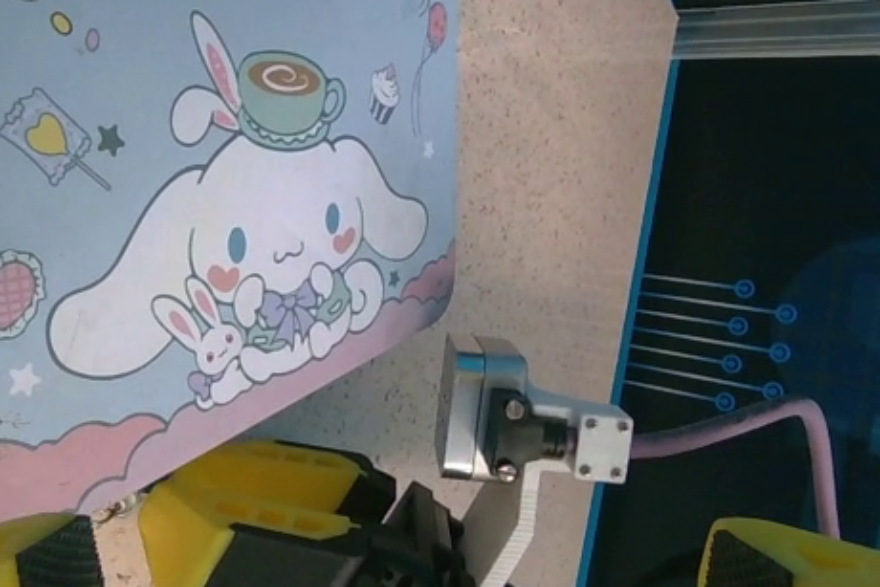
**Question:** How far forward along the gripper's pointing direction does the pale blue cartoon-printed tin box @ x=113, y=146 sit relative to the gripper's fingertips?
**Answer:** 2.6 in

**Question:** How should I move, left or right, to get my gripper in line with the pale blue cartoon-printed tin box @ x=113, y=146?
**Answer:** left

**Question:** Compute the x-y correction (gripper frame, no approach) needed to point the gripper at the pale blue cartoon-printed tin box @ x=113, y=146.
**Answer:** 2.1 in to the left, 1.3 in up

